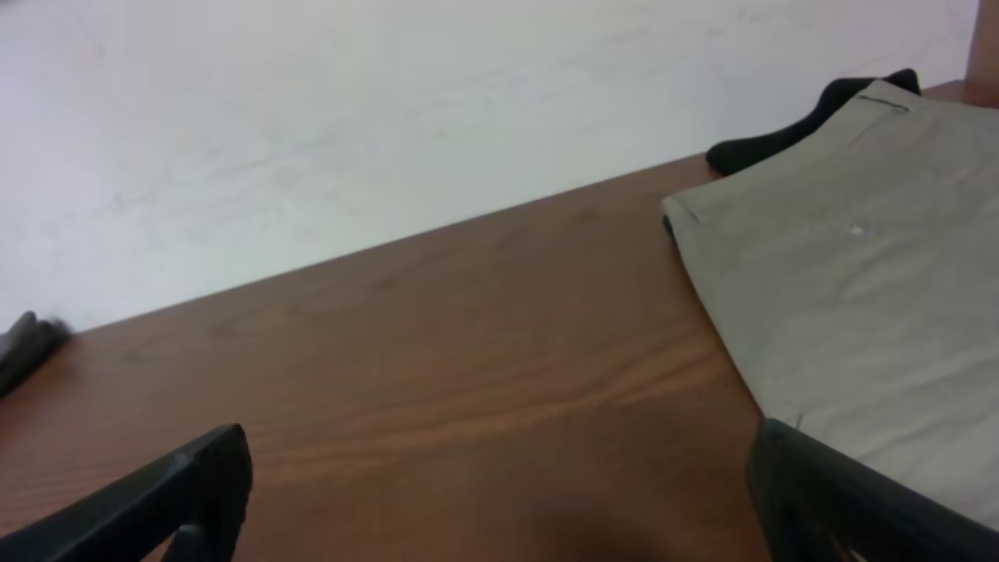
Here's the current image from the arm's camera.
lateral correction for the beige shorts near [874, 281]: Right.
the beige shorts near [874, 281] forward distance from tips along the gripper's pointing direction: 18.8 cm.
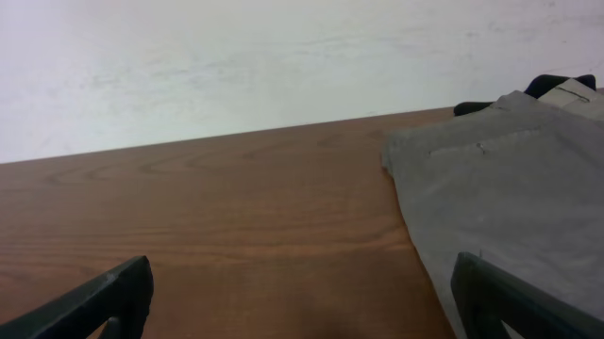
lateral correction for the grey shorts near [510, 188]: Right.
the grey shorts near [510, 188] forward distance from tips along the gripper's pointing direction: 20.5 cm.
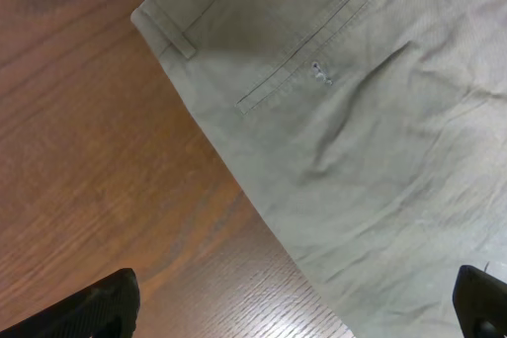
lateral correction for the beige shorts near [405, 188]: Right.
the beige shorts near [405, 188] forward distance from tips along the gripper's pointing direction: 15.9 cm.
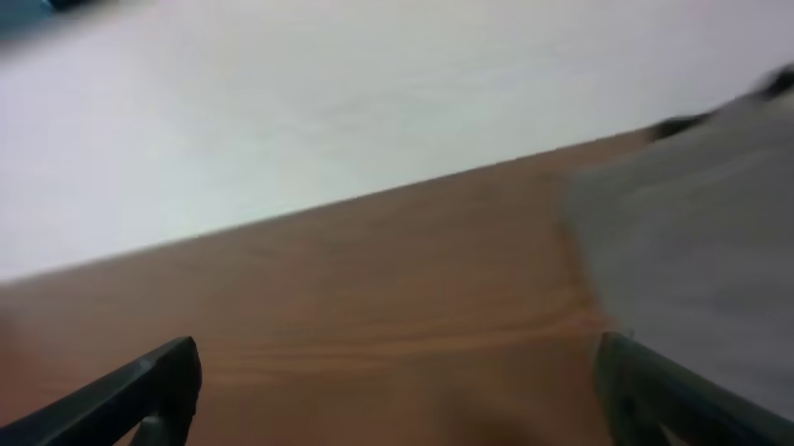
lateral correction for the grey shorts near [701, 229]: Right.
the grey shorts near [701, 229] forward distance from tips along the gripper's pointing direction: 21.1 cm.
